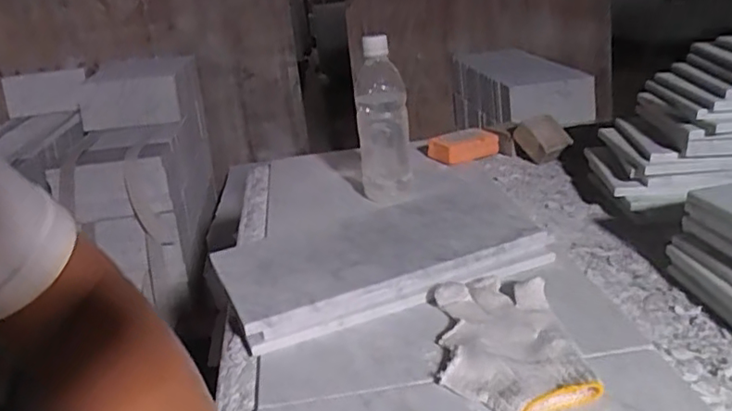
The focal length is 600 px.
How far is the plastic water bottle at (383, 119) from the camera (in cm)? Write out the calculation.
Edge pixels: (377, 34), (389, 203)
Real span ≈ 21.2 cm
Span in pixels = sqrt((389 - 377)^2 + (203 - 34)^2) = 169 px
Depth = focal length * real span / span in pixels = 600 * 21.2 / 169 = 75.3 cm
